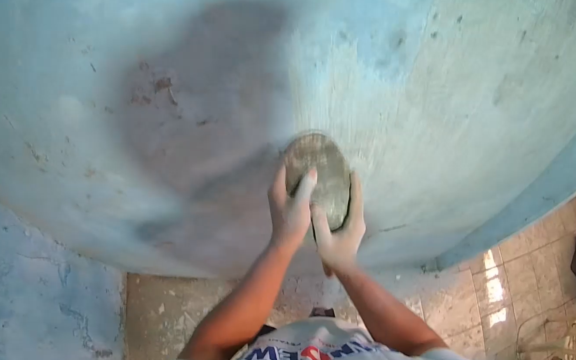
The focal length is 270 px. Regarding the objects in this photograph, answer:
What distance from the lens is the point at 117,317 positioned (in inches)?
49.10

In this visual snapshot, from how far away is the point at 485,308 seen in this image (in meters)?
1.178

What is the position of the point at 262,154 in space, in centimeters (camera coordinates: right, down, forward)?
(-4.7, -4.6, 49.1)

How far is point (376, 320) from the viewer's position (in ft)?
1.308

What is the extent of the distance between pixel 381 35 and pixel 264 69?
15.9 cm

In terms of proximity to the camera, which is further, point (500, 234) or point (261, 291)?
point (500, 234)

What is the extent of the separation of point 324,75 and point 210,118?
0.187 metres

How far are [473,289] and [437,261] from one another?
1.116ft

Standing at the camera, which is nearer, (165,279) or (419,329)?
(419,329)

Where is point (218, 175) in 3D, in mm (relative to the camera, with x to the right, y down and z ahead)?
(-146, -9, 553)

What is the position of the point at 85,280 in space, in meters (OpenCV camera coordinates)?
(-1.104, 0.555, 1.058)

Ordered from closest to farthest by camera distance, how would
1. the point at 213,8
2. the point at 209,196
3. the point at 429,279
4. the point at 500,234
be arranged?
the point at 213,8 < the point at 209,196 < the point at 500,234 < the point at 429,279

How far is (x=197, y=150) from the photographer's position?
468 millimetres

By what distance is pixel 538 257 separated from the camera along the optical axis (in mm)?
1212

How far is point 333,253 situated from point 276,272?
96 mm

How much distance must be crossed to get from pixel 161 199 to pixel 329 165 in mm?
447

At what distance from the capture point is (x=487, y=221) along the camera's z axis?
0.881 m

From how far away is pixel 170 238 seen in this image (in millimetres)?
851

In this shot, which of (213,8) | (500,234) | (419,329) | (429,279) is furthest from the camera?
(429,279)

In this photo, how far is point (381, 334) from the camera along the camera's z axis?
38.7 cm

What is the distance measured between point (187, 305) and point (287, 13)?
1585 millimetres

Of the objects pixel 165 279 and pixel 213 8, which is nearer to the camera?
pixel 213 8

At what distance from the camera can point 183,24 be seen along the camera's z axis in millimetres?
259
